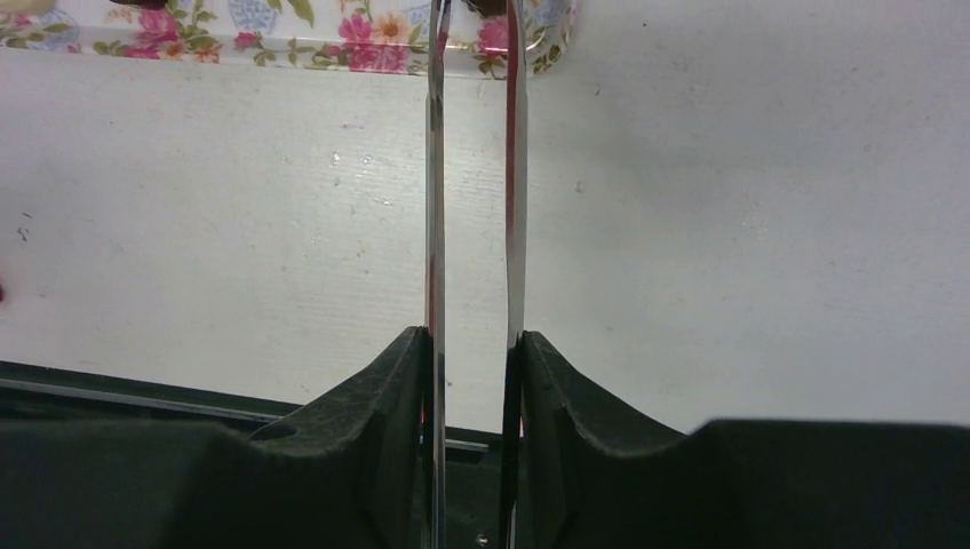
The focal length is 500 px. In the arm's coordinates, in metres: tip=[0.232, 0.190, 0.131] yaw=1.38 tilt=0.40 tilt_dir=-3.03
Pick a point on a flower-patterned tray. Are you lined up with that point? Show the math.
Flower-patterned tray: pixel (325, 34)
Going straight down, the gripper lands at: (503, 199)
Gap right in the image ≈ -0.084 m
Gap up in the image ≈ 0.076 m
Image right, in the arm's axes = (cos(yaw), sin(yaw)) = (cos(1.38), sin(1.38)) = (0.190, 0.982)
Image up, in the arm's axes = (-sin(yaw), cos(yaw)) = (-0.982, 0.190)
Move = gap right × image right + gap up × image up = -0.084 × (0.190, 0.982) + 0.076 × (-0.982, 0.190) = (-0.091, -0.068) m
Target = tip + move = (0.232, 0.190) + (-0.091, -0.068) = (0.141, 0.122) m
Length of the move = √((-0.091)² + (-0.068)²) = 0.114 m
Lined up (within 0.02 m)? 0.114 ≥ 0.02, so no
